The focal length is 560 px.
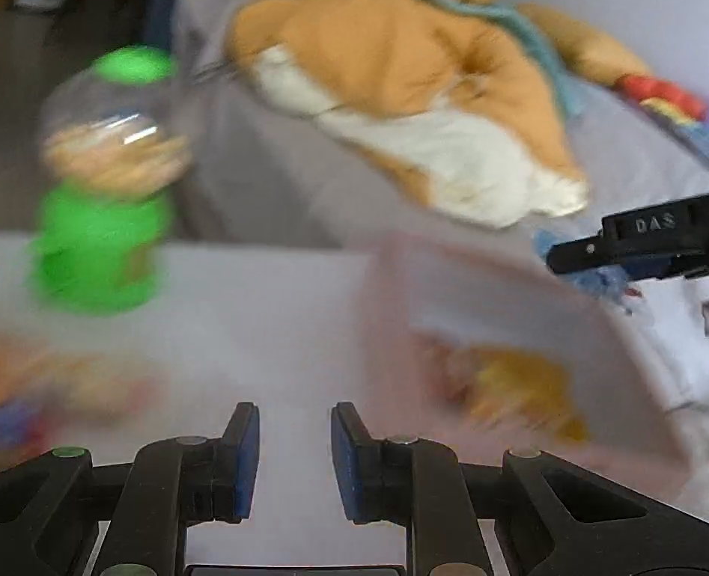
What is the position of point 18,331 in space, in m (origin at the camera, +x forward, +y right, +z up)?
(0.271, -0.186, -0.025)

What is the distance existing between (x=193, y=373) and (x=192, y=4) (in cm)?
123.9

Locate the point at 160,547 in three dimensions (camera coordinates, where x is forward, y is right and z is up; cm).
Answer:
(6.4, -2.4, -3.4)

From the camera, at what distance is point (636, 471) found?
0.28 meters

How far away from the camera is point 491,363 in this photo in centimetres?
40.8

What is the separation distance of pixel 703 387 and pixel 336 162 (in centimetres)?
72.8

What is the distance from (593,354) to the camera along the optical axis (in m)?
0.43

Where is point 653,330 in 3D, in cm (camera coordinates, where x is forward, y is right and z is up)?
(84.6, 50.5, -7.2)

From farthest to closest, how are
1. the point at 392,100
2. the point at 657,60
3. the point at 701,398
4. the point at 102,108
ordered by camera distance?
1. the point at 657,60
2. the point at 392,100
3. the point at 701,398
4. the point at 102,108

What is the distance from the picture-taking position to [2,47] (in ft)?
7.03

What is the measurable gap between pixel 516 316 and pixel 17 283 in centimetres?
37.2

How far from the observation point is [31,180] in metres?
1.37

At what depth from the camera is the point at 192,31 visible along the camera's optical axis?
1253 millimetres

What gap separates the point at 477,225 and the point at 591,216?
0.38 metres

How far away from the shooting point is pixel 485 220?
33.17 inches

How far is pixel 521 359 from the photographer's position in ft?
1.37

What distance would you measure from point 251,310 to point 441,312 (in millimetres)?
153

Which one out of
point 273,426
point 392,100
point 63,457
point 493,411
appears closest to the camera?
point 63,457

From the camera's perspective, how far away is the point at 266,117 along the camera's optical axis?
1.02 meters

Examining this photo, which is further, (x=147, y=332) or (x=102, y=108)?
(x=147, y=332)

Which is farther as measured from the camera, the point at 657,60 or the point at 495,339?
the point at 657,60

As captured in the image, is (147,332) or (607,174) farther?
(607,174)

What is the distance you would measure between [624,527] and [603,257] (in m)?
0.21
